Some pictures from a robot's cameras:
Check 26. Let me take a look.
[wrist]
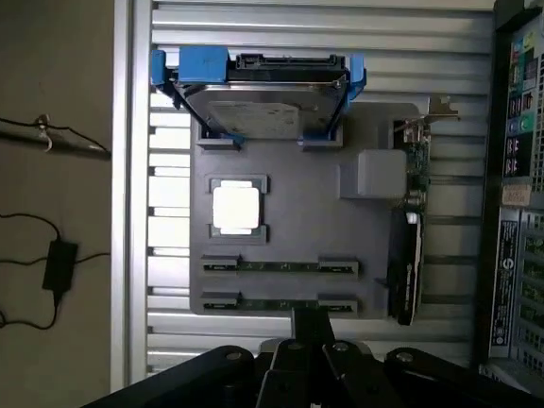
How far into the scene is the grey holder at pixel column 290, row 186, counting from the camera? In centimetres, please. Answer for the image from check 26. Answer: approx. 35.5 cm
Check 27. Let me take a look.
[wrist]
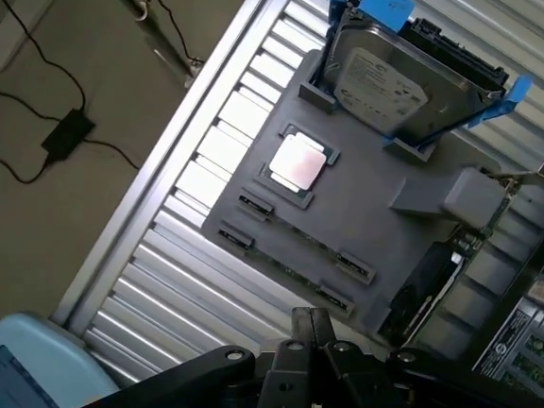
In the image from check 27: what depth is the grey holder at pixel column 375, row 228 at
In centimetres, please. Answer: approx. 35.1 cm
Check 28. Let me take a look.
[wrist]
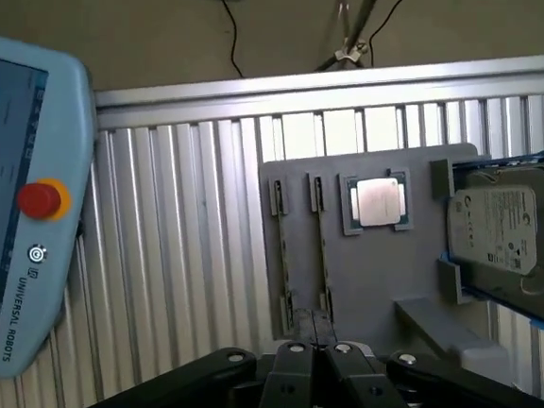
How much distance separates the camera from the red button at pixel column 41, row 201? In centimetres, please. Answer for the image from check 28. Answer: approx. 30.3 cm
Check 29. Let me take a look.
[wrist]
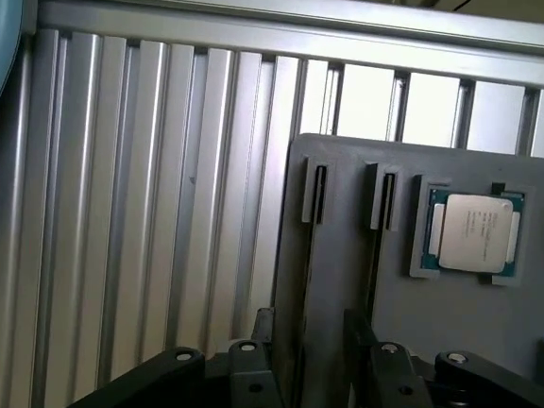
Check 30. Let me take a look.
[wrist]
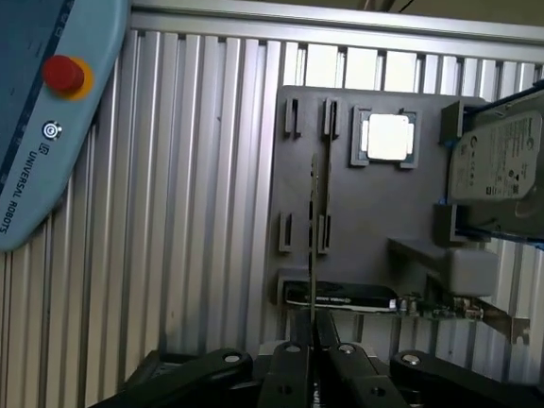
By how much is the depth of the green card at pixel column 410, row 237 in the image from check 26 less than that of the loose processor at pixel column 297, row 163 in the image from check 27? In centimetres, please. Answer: 5.9 cm
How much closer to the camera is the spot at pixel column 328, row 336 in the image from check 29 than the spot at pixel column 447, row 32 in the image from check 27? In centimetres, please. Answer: 13.7 cm
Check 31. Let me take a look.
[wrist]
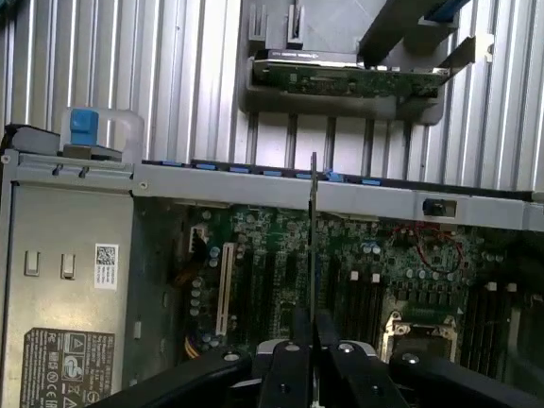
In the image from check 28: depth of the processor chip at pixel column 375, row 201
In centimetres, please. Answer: approx. 33.6 cm
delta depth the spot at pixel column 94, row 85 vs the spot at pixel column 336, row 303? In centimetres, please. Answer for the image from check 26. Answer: approx. 91.1 cm
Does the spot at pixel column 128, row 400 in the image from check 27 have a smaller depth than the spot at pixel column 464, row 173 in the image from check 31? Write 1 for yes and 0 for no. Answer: 1
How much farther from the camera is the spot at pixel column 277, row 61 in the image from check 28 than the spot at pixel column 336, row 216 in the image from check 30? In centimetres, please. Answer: 82.3 cm
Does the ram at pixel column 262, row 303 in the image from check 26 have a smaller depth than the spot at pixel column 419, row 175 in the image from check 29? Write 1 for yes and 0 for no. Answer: 0
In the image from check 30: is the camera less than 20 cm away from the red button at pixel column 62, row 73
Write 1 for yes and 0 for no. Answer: 0
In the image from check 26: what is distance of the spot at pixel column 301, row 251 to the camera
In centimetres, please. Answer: approx. 35.5 cm
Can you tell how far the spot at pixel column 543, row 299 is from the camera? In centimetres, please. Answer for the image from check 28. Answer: approx. 22.5 cm
